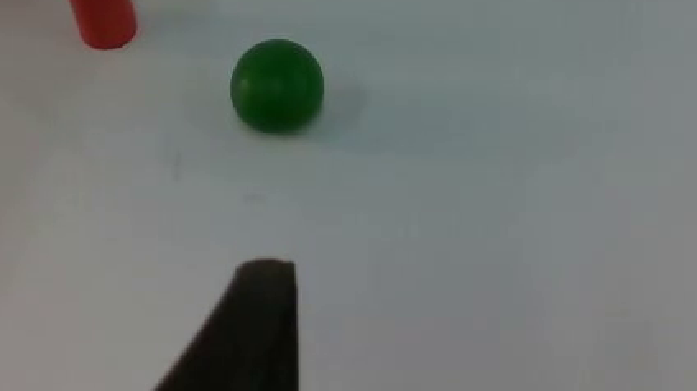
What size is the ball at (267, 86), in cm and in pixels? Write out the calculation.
True size: about 4.3 cm
Edge pixels: (230, 86), (323, 86)
Size in pixels = 323 - 230 = 93 px
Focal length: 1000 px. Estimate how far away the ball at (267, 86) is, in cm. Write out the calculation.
Depth = focal length * true size / size in pixels = 1000 * 4.3 / 93 = 46.2 cm
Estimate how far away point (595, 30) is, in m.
0.517
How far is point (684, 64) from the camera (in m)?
0.502
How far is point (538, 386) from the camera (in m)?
0.396
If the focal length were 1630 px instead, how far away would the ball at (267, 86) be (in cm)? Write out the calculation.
Depth = focal length * true size / size in pixels = 1630 * 4.3 / 93 = 75.4 cm
